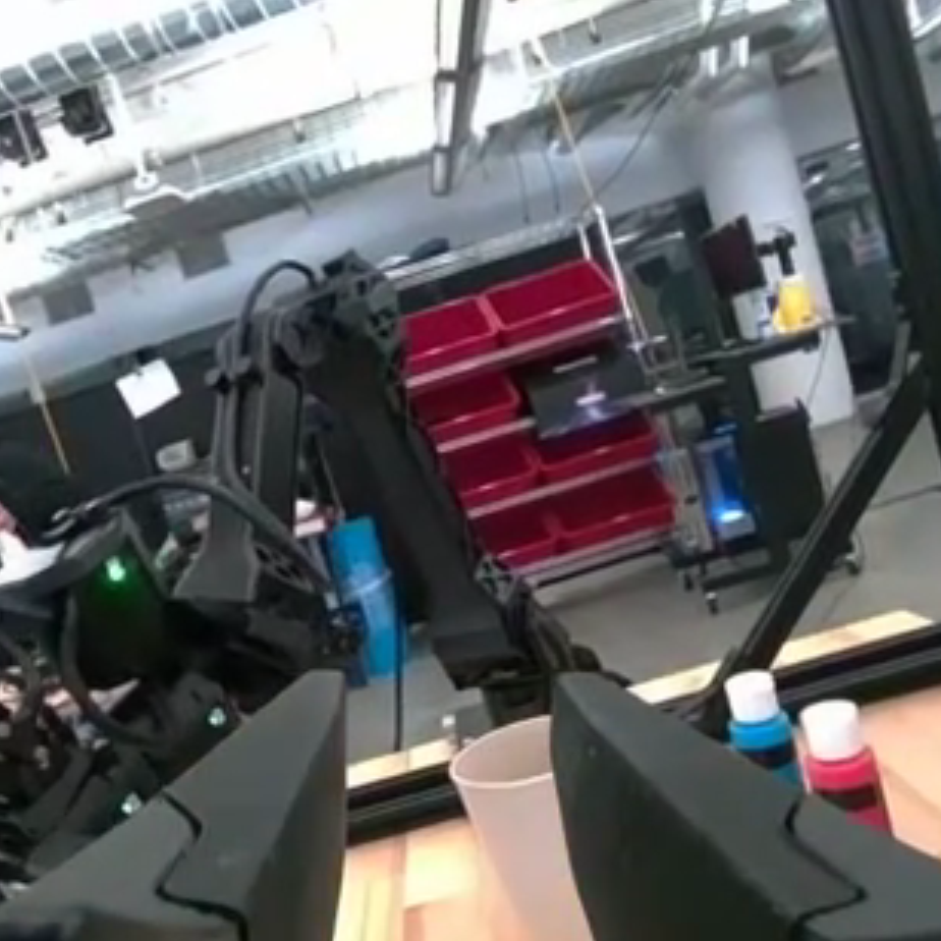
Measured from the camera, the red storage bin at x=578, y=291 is 454.8 cm away.
